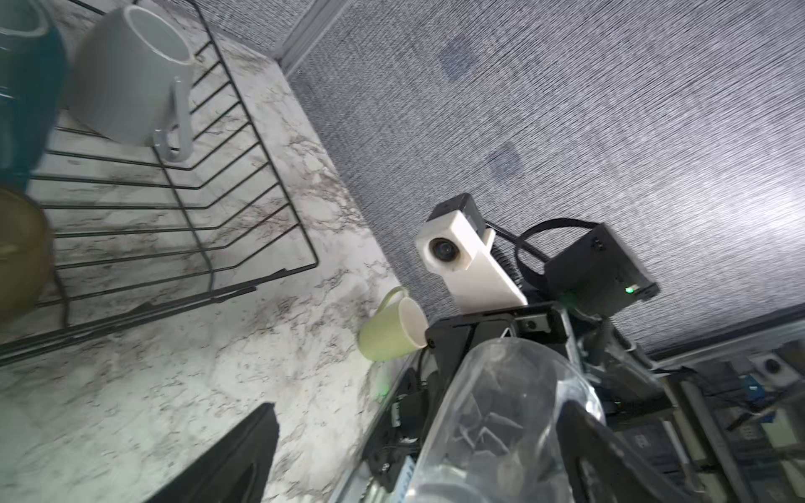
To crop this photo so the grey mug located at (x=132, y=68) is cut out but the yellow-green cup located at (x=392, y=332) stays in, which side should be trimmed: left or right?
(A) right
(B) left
(B) left
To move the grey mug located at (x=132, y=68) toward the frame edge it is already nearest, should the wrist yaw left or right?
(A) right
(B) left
(A) right
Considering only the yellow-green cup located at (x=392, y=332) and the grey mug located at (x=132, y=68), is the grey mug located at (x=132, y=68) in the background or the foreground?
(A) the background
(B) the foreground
(B) the foreground
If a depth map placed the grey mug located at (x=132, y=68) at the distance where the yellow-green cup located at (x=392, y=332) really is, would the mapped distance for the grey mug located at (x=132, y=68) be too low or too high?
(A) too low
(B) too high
(B) too high
